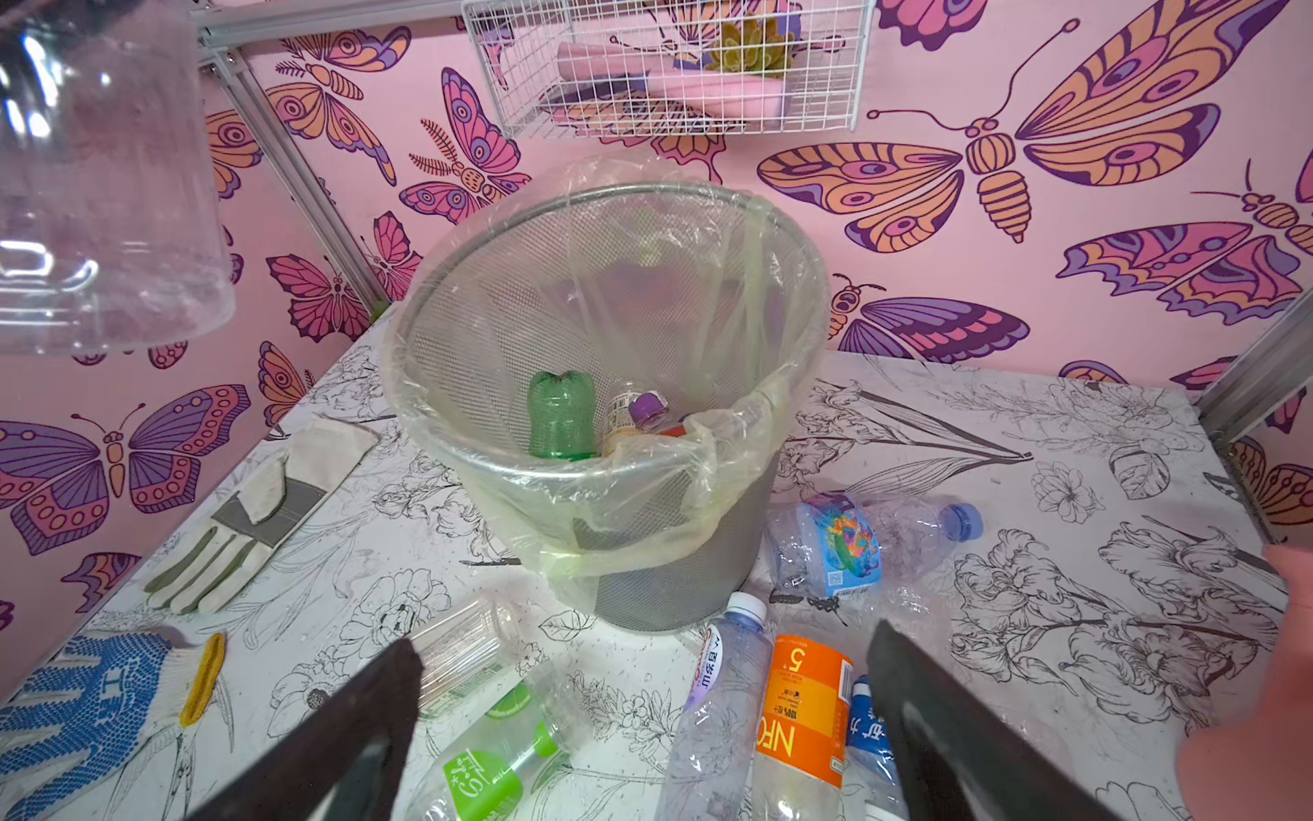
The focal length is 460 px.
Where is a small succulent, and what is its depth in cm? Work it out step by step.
Location: (754, 49)
Endpoints: (719, 41), (791, 49)
Span in the image = √((791 - 719)² + (49 - 41)²) = 72 px
Real span ≈ 5.0 cm
Distance from the camera = focal length × real span / span in the image = 460 × 5.0 / 72 = 31.9 cm
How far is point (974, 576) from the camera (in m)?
0.42
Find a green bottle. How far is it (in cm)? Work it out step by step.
Location: (563, 397)
Endpoints: (529, 416), (593, 415)
Span in the image = √((593 - 529)² + (416 - 415)²) = 64 px
Real span ≈ 5.4 cm
Distance from the camera = focal length × real span / span in the image = 460 × 5.4 / 64 = 38.8 cm
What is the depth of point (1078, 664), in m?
0.37
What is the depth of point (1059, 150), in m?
0.41
